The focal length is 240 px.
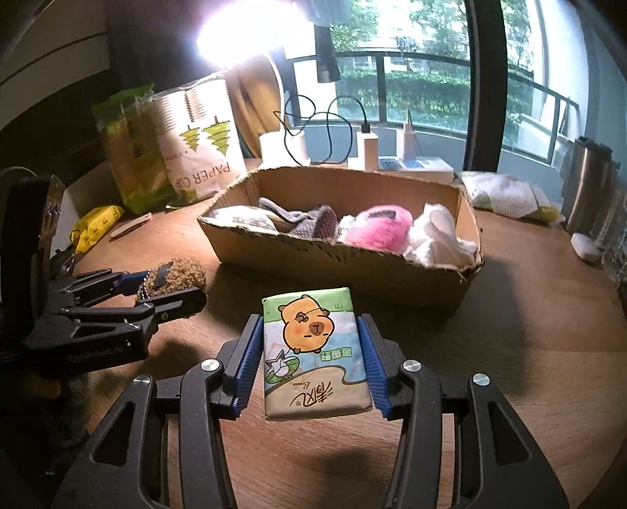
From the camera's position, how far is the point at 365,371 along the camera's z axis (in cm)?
9.4

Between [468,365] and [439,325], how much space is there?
0.045 m

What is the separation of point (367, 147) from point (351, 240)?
0.758 ft

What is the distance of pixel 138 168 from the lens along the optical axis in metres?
0.357

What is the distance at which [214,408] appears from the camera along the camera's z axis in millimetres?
63

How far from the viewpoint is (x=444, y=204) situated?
23.3 cm

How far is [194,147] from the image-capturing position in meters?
0.343

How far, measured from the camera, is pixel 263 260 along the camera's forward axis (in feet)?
0.730

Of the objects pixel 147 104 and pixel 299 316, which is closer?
pixel 299 316

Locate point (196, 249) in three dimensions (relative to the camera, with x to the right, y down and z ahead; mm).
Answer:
(-153, -9, 300)

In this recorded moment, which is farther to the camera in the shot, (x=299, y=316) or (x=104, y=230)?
(x=104, y=230)

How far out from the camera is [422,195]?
0.240 m

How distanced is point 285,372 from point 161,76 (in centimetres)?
56.4

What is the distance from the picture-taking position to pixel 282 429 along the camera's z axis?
0.136 meters

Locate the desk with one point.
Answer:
[528,352]

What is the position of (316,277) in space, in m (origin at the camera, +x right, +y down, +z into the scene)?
(0.005, 0.019, 0.209)

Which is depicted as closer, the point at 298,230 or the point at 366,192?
the point at 298,230

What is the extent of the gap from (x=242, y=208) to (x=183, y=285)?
0.364 feet

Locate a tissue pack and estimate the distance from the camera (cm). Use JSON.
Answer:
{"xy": [313, 352], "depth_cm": 10.0}
